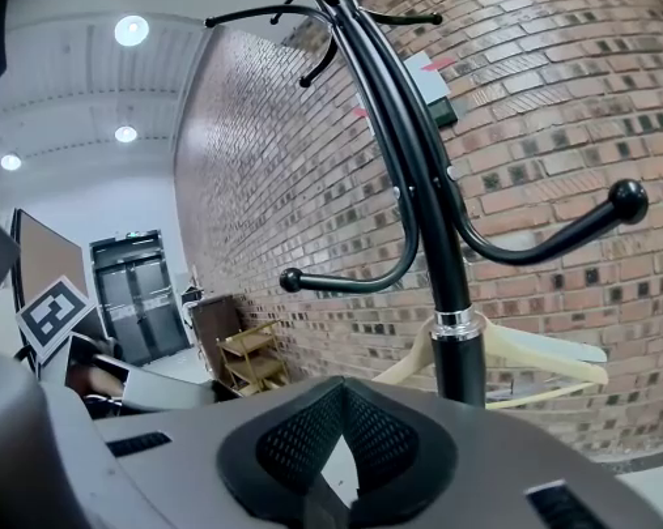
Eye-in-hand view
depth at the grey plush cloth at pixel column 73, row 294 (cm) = not in view
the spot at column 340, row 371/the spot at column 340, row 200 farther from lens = spot at column 340, row 371
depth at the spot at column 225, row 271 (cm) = 216.7
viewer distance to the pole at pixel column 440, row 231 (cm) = 14.6
